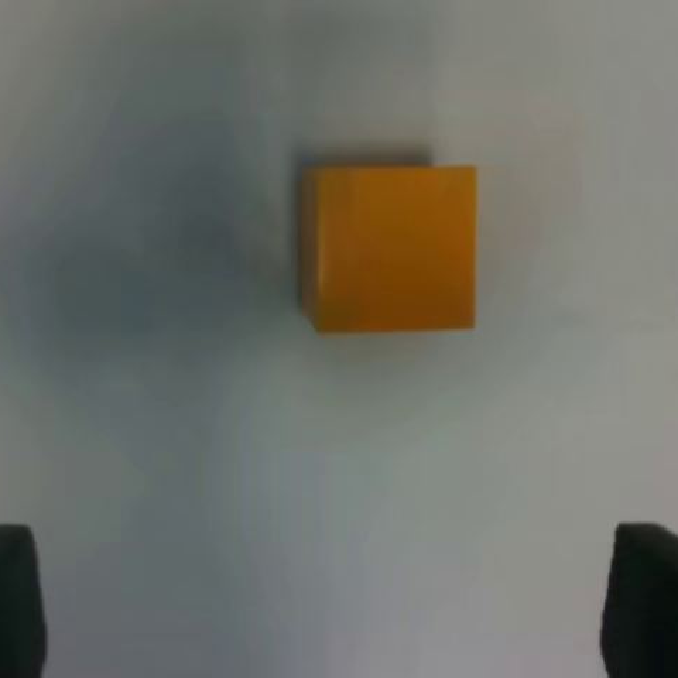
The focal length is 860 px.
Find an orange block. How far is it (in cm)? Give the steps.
Location: (389, 232)
Edge pixels: (301, 249), (475, 249)
Apparent size = 475 − 301 = 174 px
Physical size ≈ 4.9 cm
Depth = focal length × physical size / apparent size = 860 × 4.9 / 174 = 24.2 cm
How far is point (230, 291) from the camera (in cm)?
26.3
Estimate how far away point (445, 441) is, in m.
0.278
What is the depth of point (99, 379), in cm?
26.3
